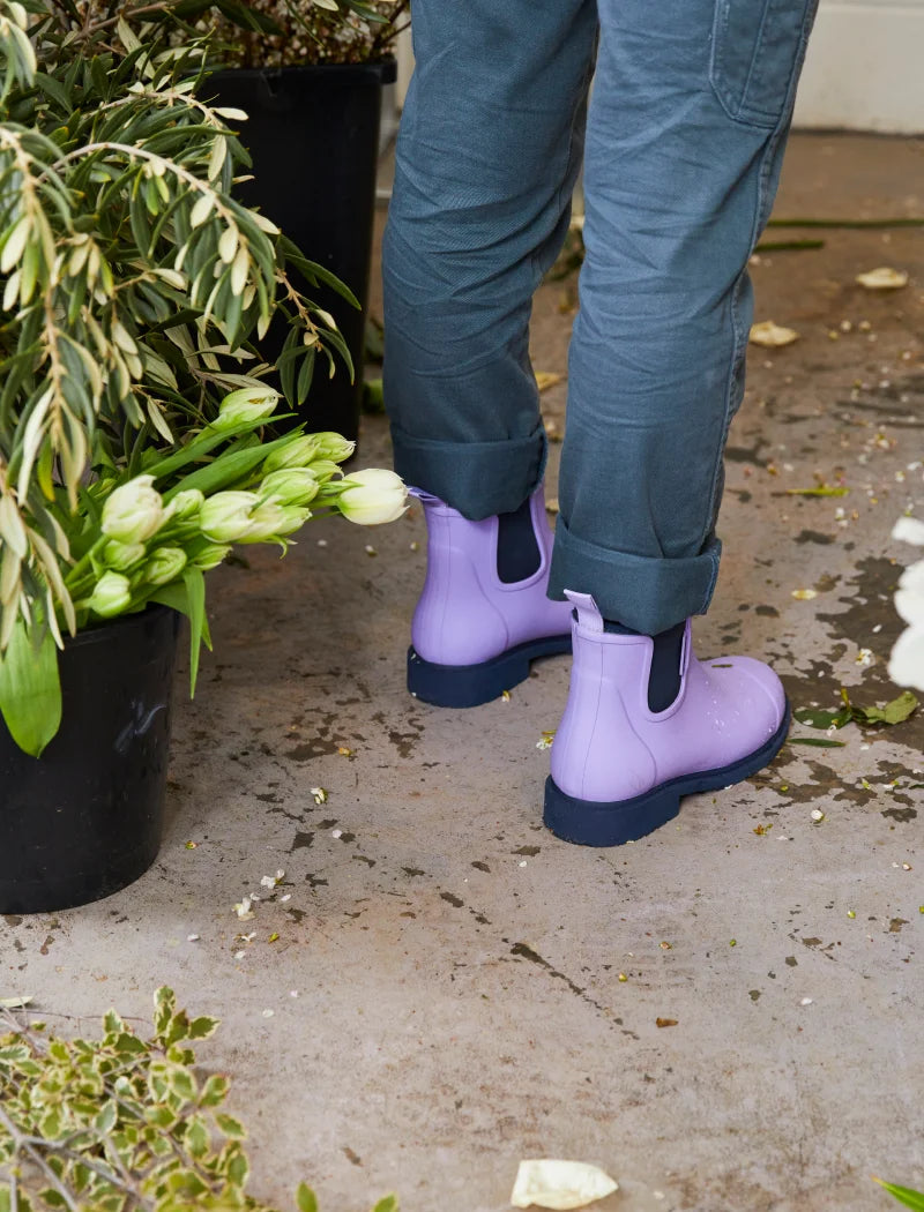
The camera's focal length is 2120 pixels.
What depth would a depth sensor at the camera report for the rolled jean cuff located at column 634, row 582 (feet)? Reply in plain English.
Roughly 6.2 ft.

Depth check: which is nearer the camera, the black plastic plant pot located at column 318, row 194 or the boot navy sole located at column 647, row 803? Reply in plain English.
The nearer one is the boot navy sole.

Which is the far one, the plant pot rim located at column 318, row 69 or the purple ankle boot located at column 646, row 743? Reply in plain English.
Probably the plant pot rim.

